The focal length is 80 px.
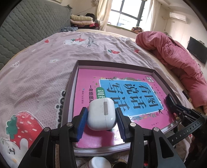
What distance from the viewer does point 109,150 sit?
0.302ft

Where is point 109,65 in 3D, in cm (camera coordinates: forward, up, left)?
(24.6, 7.4, -2.4)

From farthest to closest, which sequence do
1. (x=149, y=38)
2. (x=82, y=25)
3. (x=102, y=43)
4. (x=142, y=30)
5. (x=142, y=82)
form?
(x=142, y=30)
(x=82, y=25)
(x=149, y=38)
(x=102, y=43)
(x=142, y=82)

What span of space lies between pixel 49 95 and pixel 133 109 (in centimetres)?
18.5

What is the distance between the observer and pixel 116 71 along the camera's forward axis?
0.840 feet

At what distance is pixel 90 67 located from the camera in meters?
0.237

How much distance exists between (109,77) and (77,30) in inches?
55.66

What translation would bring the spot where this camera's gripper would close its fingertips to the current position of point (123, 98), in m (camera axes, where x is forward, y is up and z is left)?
(0.046, 0.012, -0.049)

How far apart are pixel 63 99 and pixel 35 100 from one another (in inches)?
2.81

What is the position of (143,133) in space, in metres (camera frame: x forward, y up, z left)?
(0.062, -0.045, -0.041)

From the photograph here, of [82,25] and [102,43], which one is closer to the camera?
[102,43]

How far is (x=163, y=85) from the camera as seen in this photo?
0.765 feet

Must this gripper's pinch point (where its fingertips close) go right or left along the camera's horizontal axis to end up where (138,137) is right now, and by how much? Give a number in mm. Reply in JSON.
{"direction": "right", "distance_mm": 33}

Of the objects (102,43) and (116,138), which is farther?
(102,43)

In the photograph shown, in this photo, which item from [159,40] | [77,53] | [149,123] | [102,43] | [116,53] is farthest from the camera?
[159,40]

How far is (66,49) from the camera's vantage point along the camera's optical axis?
33.0 centimetres

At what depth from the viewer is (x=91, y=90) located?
0.179 metres

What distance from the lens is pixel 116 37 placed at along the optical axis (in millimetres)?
767

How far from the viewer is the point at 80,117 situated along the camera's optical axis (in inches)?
3.60

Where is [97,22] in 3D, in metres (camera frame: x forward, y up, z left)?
(1.755, 1.922, 0.140)

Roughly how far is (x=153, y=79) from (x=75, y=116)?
31.0 centimetres

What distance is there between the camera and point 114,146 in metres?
0.099

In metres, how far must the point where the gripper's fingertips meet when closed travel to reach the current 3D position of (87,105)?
0.034

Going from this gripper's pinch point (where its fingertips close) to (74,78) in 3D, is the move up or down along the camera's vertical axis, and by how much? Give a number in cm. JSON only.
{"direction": "up", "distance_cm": 5.8}

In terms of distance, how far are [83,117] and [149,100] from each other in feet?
0.563

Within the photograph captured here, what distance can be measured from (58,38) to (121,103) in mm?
615

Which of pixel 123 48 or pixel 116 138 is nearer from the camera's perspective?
pixel 116 138
